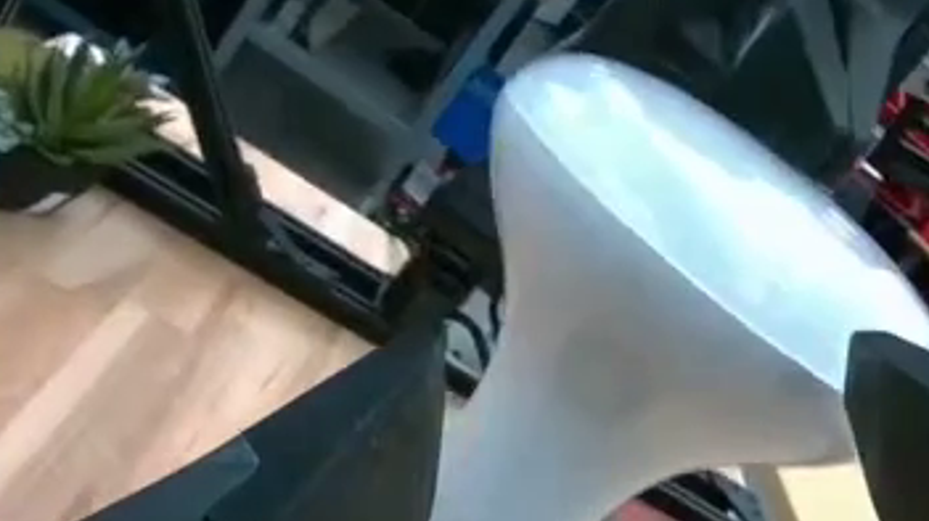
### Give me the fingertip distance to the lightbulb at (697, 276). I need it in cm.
1.5

